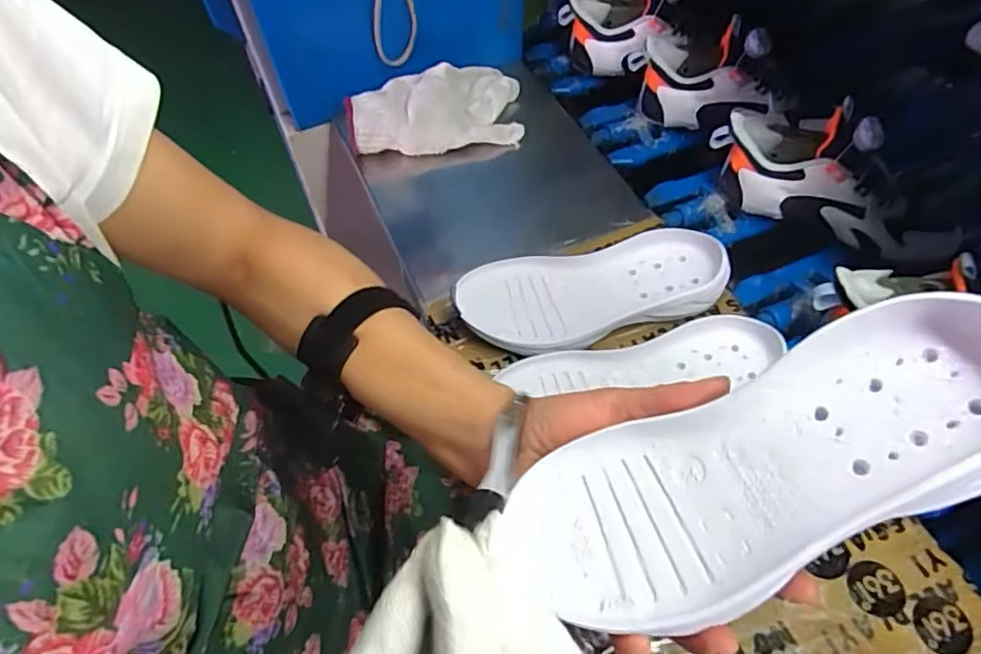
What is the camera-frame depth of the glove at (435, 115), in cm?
61.5
